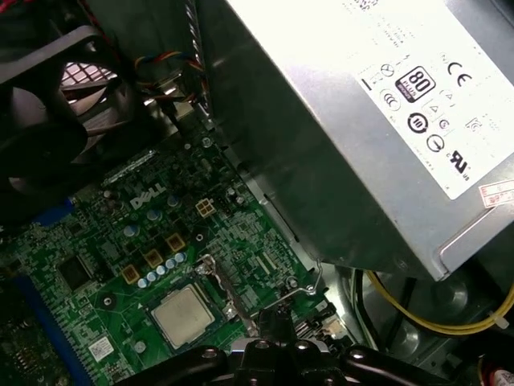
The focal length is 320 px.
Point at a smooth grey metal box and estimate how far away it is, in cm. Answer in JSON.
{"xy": [291, 112], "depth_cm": 10.9}
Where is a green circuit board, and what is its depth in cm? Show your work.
Pixel: (177, 199)
Opposite edges: (65, 334), (253, 197)
Apparent span = √((253 − 65)² + (334 − 197)²) = 233 px
Real span ≈ 15.8 cm
Depth = focal length × real span ÷ apparent span = 320 × 15.8 ÷ 233 = 21.7 cm
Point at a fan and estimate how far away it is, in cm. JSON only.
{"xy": [67, 133], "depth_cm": 13.1}
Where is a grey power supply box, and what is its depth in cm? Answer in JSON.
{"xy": [366, 110], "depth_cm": 9.9}
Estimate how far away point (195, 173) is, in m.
0.236
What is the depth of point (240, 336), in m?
0.219
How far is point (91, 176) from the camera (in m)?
0.179
